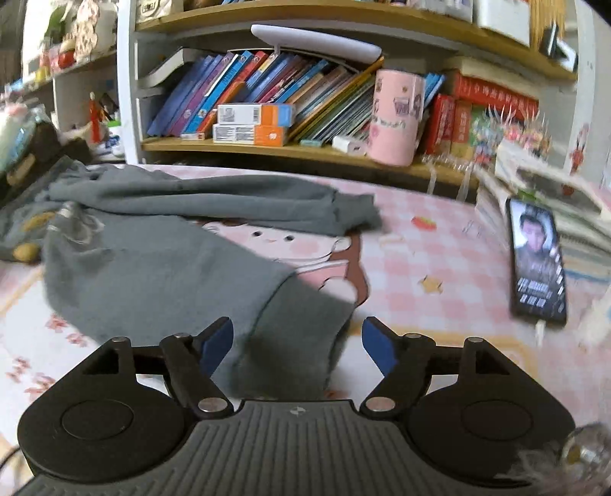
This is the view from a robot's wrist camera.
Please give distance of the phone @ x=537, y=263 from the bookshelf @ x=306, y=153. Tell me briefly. 39.8cm
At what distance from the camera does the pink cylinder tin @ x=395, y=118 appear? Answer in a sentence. Its depth is about 39.5cm.
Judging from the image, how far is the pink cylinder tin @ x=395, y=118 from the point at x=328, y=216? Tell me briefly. Close to 22.2cm.
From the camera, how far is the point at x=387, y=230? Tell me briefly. Close to 33.4cm.
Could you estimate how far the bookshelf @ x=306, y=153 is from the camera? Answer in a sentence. The camera is 48.1cm from the bookshelf @ x=306, y=153.
